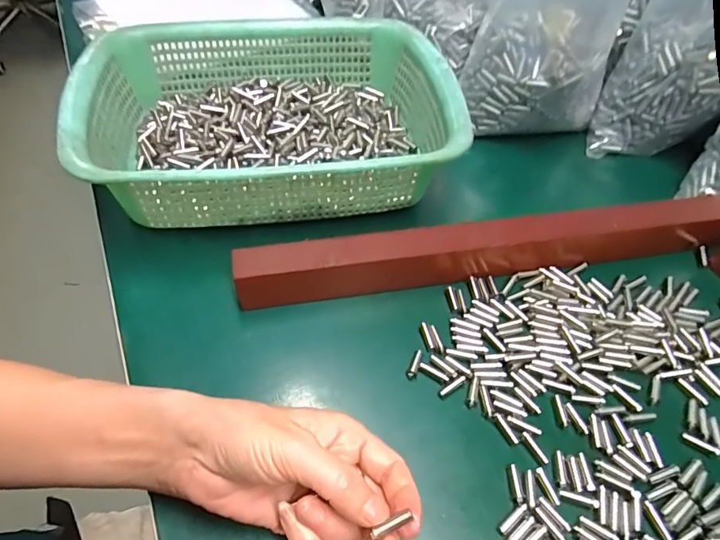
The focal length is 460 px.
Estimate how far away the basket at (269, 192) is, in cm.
39.6
